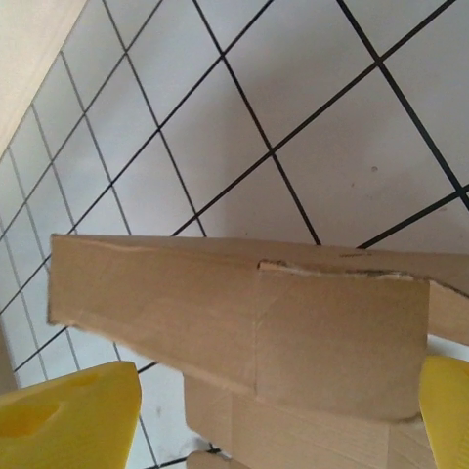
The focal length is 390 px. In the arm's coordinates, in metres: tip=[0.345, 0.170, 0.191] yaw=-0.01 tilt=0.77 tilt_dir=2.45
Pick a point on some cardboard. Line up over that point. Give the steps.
Cardboard: at (264, 435)
Spot straight below the gripper: (341, 347)
Gap right in the image ≈ -0.147 m
Gap up in the image ≈ -0.131 m
Image right, in the arm's axes = (cos(yaw), sin(yaw)) = (cos(-0.01), sin(-0.01)) = (1.000, -0.010)
Image up, in the arm's axes = (-sin(yaw), cos(yaw)) = (0.010, 1.000)
Move = gap right × image right + gap up × image up = -0.147 × (1.000, -0.010) + (-0.131) × (0.010, 1.000) = (-0.148, -0.130) m
New position = tip + move = (0.345, 0.170) + (-0.148, -0.130) = (0.197, 0.040) m
Length of the move = √((-0.148)² + (-0.130)²) = 0.197 m
Already lined up (within 0.02 m)? 0.197 ≥ 0.02, so no
